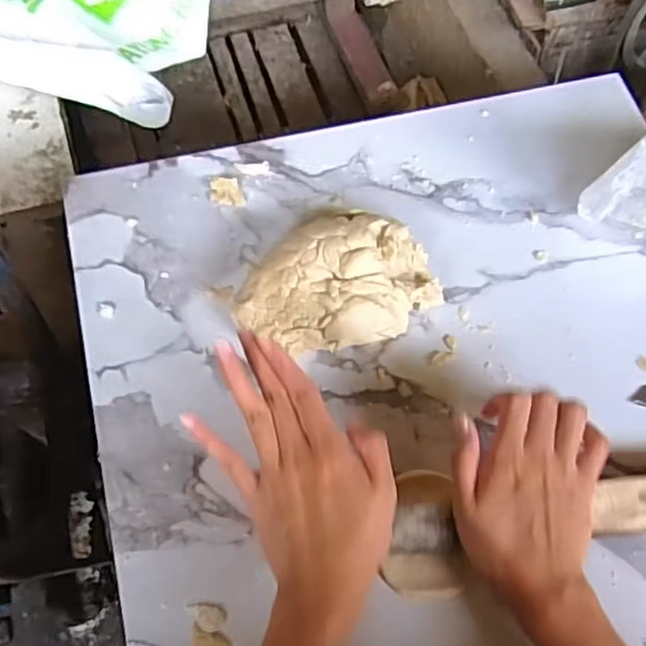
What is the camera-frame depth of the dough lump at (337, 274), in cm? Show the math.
Opposite edges: (234, 296), (444, 296)
Real size parallel to the image plane ≈ 15.0 cm
Apparent size = 444 - 234 = 210 px
Focal length ≈ 640 px
Distance = focal length · real size / apparent size = 640 · 15.0 / 210 = 45.7 cm
